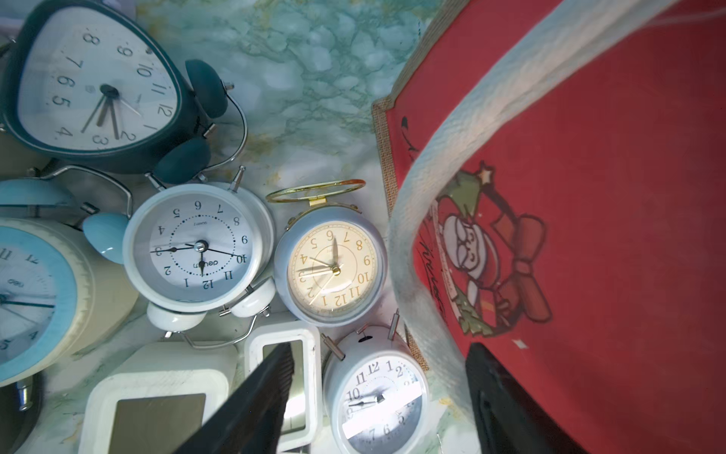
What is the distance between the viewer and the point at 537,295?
116mm

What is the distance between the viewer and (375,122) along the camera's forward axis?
24.7 cm

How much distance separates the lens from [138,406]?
0.492 feet

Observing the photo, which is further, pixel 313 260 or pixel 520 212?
pixel 313 260

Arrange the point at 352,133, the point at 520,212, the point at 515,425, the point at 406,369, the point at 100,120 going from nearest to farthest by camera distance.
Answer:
the point at 515,425, the point at 520,212, the point at 100,120, the point at 406,369, the point at 352,133

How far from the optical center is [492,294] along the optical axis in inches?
5.63

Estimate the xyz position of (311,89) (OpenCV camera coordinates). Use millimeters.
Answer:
(-57, -106, 230)

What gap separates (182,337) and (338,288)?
0.368ft

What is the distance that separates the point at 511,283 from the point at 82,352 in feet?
0.934

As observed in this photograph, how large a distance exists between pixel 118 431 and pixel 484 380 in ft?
0.676

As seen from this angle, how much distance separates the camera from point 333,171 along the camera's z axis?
0.235 m

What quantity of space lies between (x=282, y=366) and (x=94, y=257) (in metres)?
0.151

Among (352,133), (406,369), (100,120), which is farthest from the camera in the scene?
(352,133)

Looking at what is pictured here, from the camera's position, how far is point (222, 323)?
205 mm

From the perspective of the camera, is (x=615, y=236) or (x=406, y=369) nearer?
(x=615, y=236)

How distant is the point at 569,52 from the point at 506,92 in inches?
0.74

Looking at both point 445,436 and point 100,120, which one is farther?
point 445,436

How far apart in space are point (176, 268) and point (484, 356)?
0.585 ft

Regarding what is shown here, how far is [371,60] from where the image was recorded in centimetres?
24.8

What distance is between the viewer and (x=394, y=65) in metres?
0.256

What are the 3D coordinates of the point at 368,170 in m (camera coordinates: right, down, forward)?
(-0.005, -0.040, 0.245)

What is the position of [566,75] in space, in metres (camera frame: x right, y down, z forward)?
(0.064, -0.043, 0.084)

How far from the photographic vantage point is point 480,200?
0.466 ft
